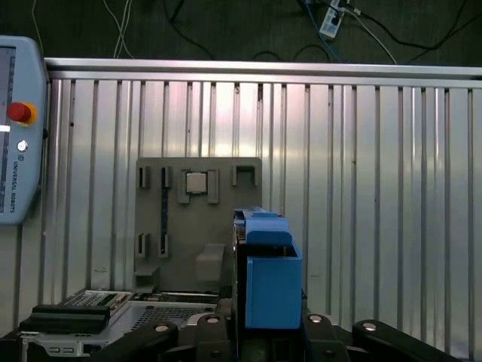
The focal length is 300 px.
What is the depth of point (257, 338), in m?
0.115
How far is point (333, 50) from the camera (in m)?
1.349
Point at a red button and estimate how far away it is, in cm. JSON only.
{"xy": [18, 112], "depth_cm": 44.4}
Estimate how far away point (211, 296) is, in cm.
47.2
